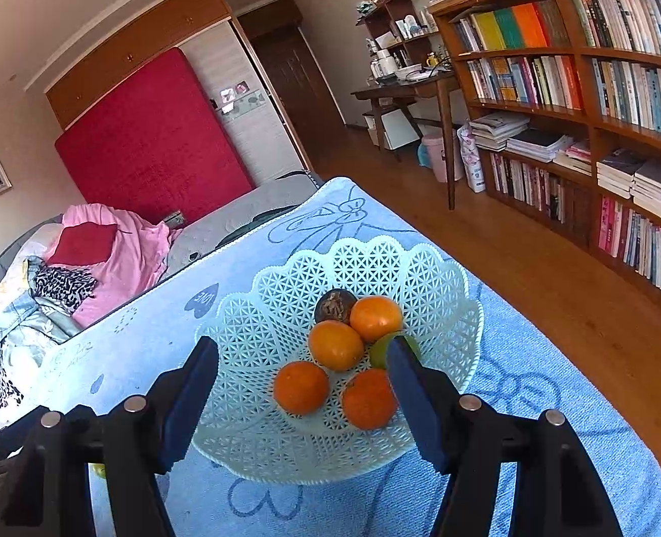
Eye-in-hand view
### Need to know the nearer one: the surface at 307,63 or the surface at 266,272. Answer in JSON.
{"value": "surface at 266,272"}

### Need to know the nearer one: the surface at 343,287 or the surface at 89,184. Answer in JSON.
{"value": "surface at 343,287"}

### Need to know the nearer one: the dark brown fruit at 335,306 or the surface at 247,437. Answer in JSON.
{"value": "surface at 247,437"}

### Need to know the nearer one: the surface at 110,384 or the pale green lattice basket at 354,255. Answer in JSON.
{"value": "pale green lattice basket at 354,255"}

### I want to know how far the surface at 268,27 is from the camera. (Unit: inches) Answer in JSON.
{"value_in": 144.5}

